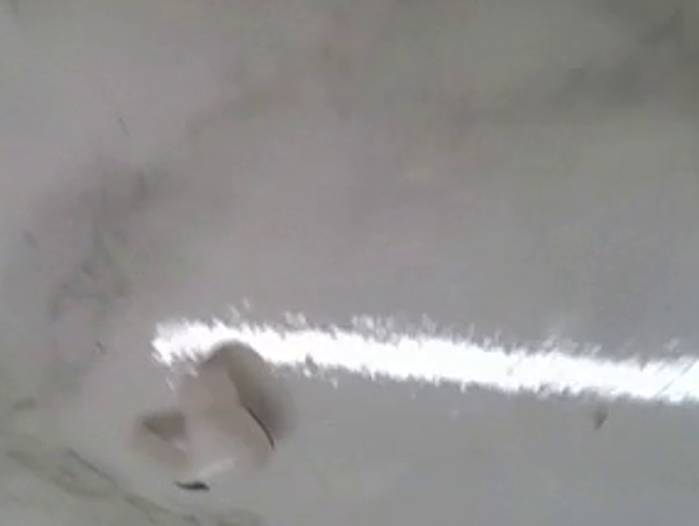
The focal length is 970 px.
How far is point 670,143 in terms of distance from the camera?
153 millimetres

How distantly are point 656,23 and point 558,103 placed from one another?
18 mm

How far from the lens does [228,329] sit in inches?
7.40

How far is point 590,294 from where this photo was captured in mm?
165

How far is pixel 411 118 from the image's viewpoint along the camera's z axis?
0.535ft

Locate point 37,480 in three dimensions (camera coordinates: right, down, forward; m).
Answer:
(-0.072, 0.051, 0.218)

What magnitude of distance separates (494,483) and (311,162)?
6.7cm

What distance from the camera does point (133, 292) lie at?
19.2cm

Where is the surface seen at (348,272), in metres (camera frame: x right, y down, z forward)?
(-0.001, 0.002, 0.176)

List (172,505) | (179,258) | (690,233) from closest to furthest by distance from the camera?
(690,233) → (179,258) → (172,505)

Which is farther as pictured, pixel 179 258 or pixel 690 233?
pixel 179 258

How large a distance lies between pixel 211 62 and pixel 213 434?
76 millimetres

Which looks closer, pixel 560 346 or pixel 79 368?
pixel 560 346

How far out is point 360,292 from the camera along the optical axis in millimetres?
177

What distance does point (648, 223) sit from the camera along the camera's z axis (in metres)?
0.158

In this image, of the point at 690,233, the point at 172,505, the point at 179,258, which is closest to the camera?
the point at 690,233

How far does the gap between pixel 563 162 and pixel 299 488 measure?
0.273 ft

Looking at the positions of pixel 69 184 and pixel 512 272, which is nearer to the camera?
pixel 512 272

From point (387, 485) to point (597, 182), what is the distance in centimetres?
7.1

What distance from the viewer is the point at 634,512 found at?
0.175 m

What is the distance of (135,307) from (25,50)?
5.6 cm

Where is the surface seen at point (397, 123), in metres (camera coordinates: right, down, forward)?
(0.008, -0.023, 0.164)

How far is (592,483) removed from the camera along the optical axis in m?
0.176
